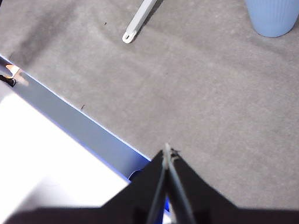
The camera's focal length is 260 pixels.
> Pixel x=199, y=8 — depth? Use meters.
approx. 0.405 m
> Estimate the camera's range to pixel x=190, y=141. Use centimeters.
approx. 34.9 cm
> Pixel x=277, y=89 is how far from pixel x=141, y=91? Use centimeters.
approx. 18.9 cm
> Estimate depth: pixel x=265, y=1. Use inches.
approx. 10.9 in
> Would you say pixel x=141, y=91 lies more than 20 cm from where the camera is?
yes
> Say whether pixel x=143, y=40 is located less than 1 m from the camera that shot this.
yes
